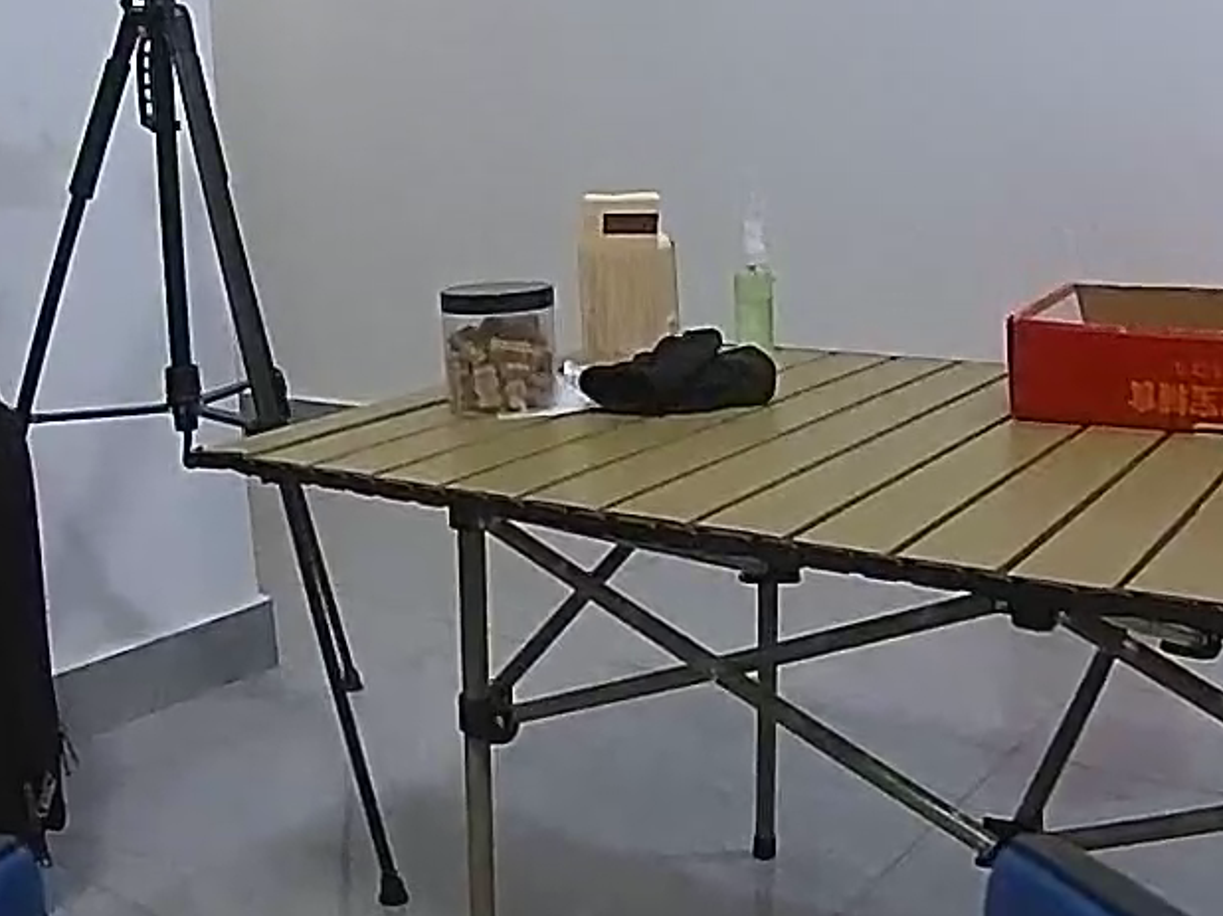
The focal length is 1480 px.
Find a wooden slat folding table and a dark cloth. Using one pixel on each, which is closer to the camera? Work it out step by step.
Wooden slat folding table: pixel (1128, 507), depth ≈ 76.5 cm
Dark cloth: pixel (677, 372), depth ≈ 107.2 cm
Comparison: 76.5 < 107.2
Closer: wooden slat folding table
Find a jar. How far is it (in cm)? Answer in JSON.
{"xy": [499, 349], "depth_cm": 110.5}
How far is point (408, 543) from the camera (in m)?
2.511
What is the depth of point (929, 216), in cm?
233.2
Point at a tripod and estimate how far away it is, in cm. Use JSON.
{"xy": [226, 218], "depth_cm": 158.1}
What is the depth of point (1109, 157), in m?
2.112
